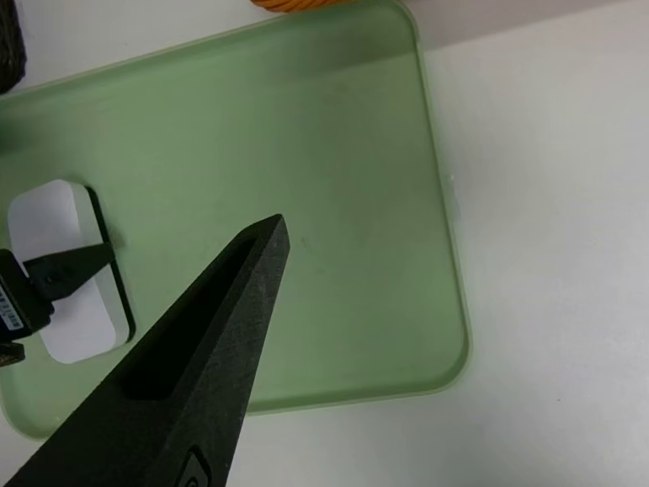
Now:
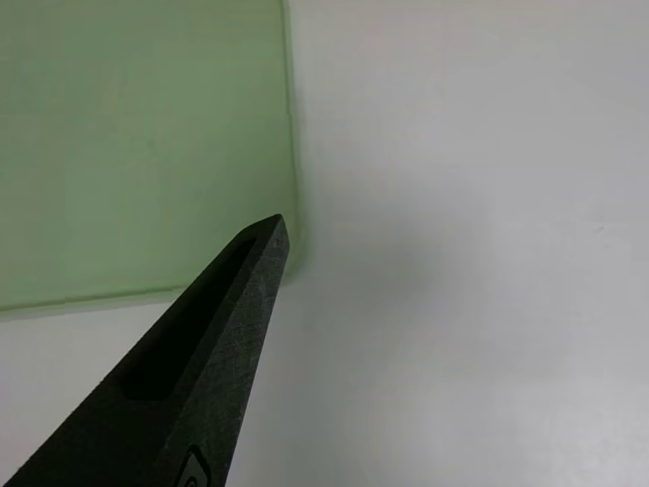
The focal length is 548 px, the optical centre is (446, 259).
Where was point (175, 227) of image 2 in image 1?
[338, 330]
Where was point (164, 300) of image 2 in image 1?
[338, 401]
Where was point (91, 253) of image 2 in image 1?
[263, 357]
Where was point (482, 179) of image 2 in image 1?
out of view
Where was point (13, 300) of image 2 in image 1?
hidden
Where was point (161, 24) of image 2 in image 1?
[294, 114]
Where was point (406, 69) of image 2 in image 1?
[562, 143]
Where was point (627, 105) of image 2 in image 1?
out of view
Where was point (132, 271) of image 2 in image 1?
[304, 374]
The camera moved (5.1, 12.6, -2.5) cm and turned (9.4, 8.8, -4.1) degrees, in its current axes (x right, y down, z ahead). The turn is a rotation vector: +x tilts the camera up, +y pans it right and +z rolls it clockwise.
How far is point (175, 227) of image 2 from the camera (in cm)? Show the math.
Match in image 1: (338, 330)
Lens distortion: small
Corrected for the turn = (338, 330) rotated by (-9.4, -8.8, 4.1) degrees = (233, 418)
Shift in y = 418 − 227 = 191 px
Pixels from centre = 418 − 259 = 159 px
Depth = (focal length × move down − pixels from centre × move ahead) / shift = (548 × 12.6 − 159 × (-2.5)) / 191 = (6904.8 − (-397.5)) / 191 = 7302.3 / 191 = 38.2 cm
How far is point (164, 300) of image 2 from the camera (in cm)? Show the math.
Match in image 1: (338, 401)
Lens distortion: small
Corrected for the turn = (338, 401) rotated by (-9.4, -8.8, 4.1) degrees = (223, 499)
Shift in y = 499 − 300 = 199 px
Pixels from centre = 499 − 259 = 240 px
Depth = (focal length × move down − pixels from centre × move ahead) / shift = (548 × 12.6 − 240 × (-2.5)) / 199 = (6904.8 − (-600)) / 199 = 7504.8 / 199 = 37.7 cm
